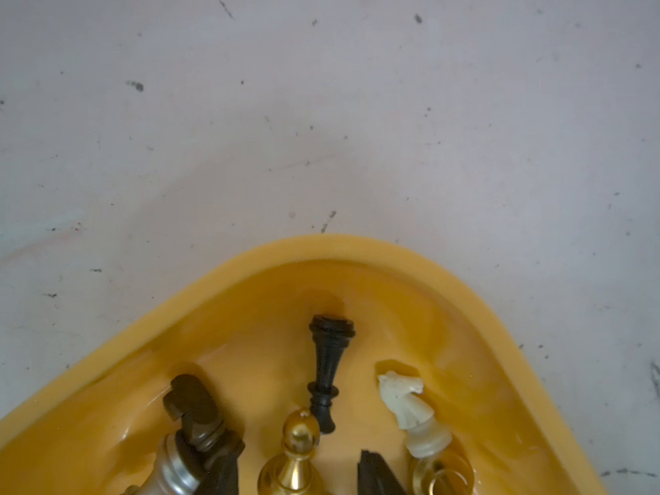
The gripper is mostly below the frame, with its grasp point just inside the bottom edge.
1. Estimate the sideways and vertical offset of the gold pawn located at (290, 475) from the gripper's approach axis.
0.3 centimeters left / 2.9 centimeters down
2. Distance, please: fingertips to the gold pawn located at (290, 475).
3.6 centimeters
